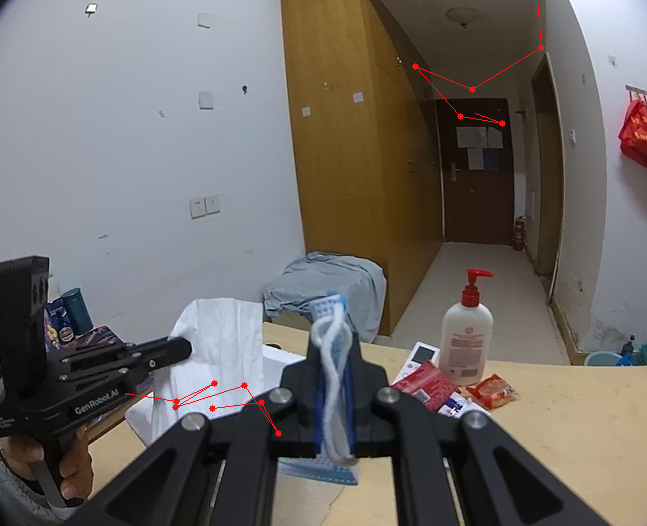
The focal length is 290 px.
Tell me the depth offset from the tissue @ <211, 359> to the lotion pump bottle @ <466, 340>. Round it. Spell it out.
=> Sixteen centimetres.
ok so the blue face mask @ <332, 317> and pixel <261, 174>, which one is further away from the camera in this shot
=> Pixel <261, 174>.
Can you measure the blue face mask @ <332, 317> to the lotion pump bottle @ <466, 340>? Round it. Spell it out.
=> Thirty-five centimetres.
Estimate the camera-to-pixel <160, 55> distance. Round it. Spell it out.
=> Eighty-seven centimetres.
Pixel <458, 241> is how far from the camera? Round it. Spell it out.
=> Three hundred seventy-nine centimetres.
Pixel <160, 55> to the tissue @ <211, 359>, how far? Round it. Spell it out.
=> One hundred thirty-seven centimetres.
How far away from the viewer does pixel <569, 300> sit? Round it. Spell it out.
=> One hundred thirty-seven centimetres.
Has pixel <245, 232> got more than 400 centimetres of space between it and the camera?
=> No.
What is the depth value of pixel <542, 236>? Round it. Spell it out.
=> Two hundred twenty-three centimetres.
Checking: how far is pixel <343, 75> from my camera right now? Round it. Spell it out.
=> One hundred forty-five centimetres.
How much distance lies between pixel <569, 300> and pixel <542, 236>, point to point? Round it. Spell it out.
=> One hundred thirteen centimetres.
